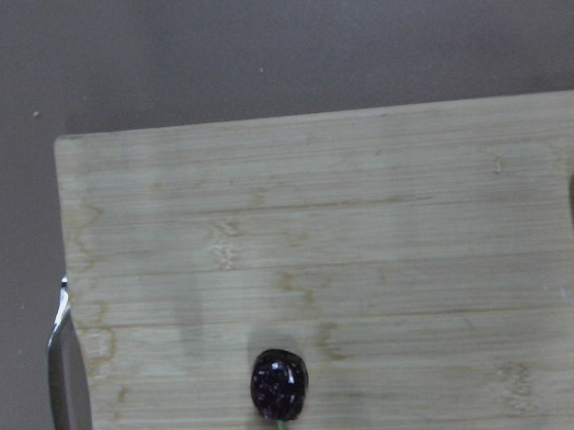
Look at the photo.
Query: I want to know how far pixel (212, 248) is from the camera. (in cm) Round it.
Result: Approx. 19 cm.
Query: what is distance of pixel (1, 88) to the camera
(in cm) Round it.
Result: Approx. 21 cm.
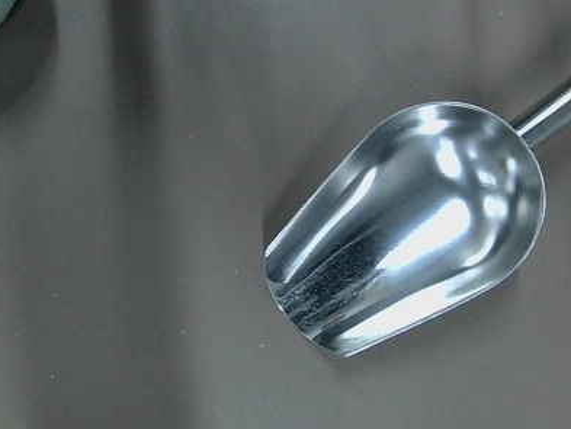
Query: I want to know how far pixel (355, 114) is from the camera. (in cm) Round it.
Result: Approx. 37 cm.
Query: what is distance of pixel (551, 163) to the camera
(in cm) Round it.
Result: Approx. 37 cm.
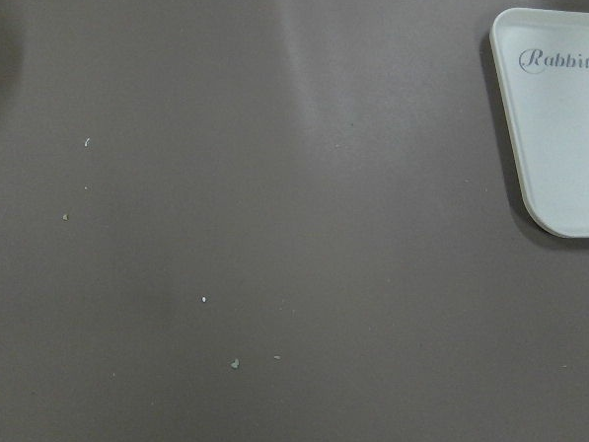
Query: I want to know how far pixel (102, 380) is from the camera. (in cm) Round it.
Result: Approx. 29 cm.
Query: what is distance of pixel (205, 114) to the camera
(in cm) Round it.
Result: Approx. 36 cm.
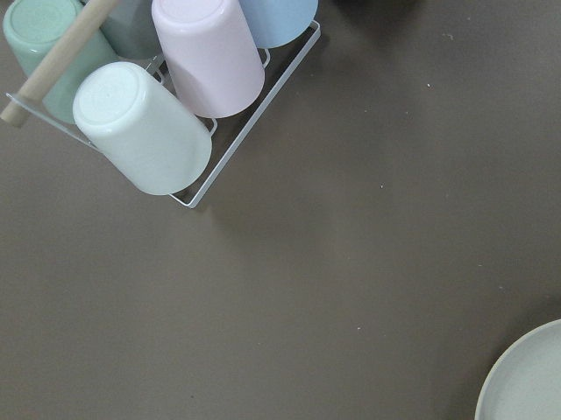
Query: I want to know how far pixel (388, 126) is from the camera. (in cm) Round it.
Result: Approx. 39 cm.
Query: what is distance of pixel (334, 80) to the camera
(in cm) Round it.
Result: Approx. 41 cm.
